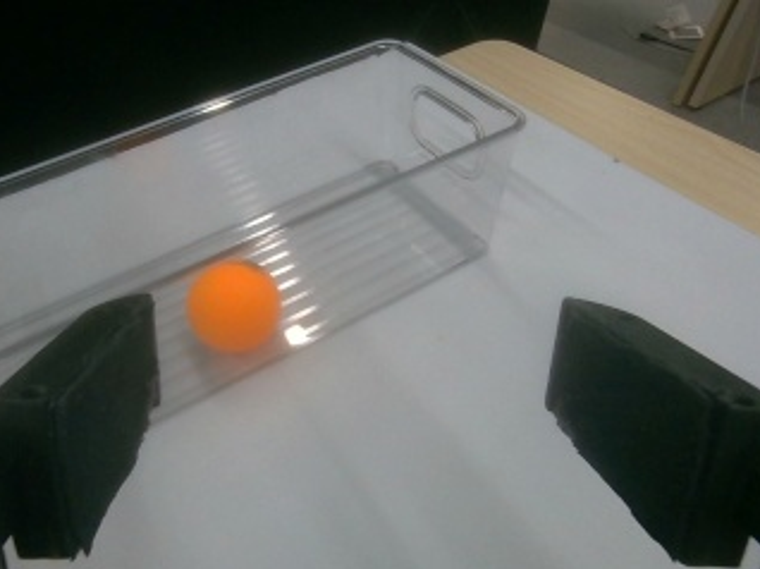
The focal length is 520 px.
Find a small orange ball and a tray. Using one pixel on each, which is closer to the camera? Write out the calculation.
Small orange ball: pixel (233, 300), depth ≈ 19.7 cm
Tray: pixel (326, 175), depth ≈ 30.8 cm
Compare the depths: 19.7 < 30.8
Answer: small orange ball
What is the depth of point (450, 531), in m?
0.180
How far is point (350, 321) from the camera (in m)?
0.242
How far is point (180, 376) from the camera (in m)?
0.232
